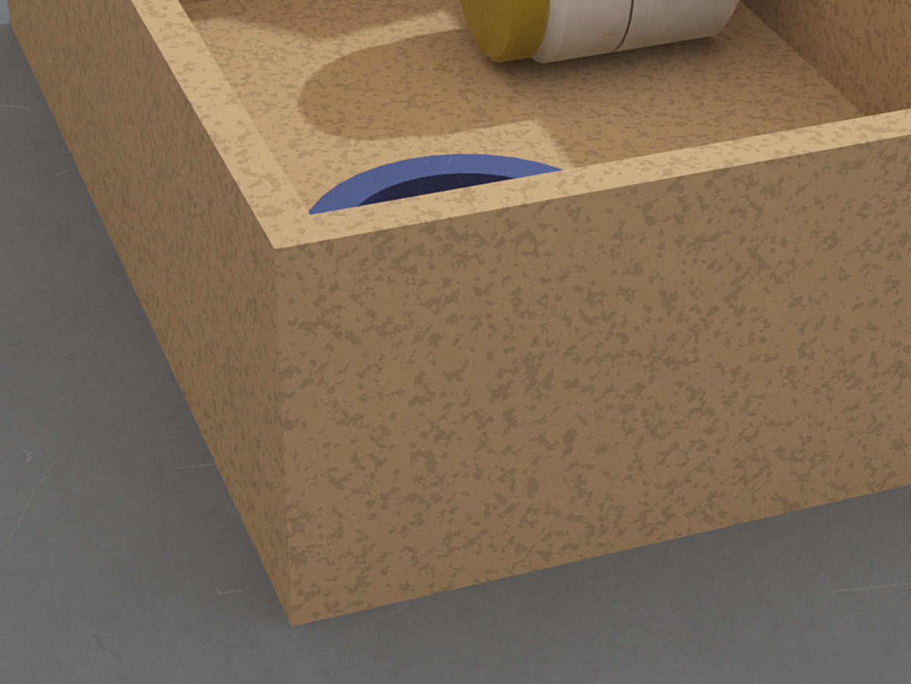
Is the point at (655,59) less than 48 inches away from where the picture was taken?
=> yes
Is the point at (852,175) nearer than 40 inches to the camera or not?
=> yes
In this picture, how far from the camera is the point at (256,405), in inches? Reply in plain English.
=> Looks like 24.6 inches.
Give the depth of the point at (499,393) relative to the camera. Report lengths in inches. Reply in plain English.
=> It's about 24.3 inches away.
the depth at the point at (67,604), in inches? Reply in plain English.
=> Depth: 25.3 inches.
